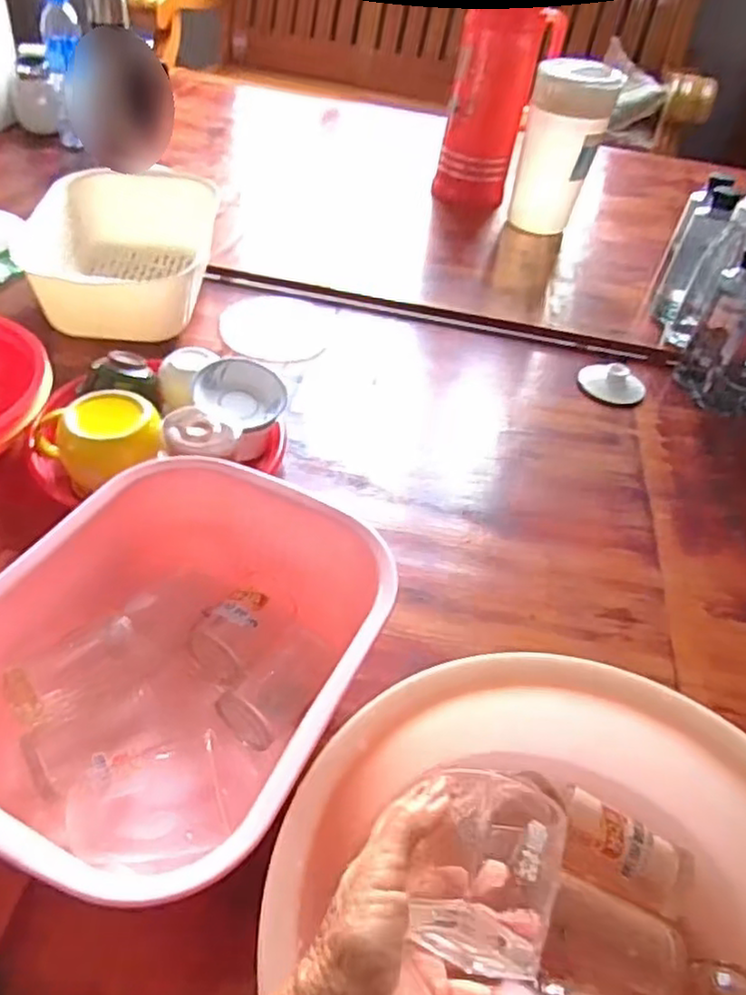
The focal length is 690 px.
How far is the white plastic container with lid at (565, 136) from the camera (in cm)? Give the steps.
Edges: (586, 59), (523, 232)
Actual size ~ 29.7 cm
Size in the image = sqrt((586 - 523)**2 + (232 - 59)**2) = 184 px
Distance from the camera = focal length * actual size / size in the image = 690 * 29.7 / 184 = 111.4 cm
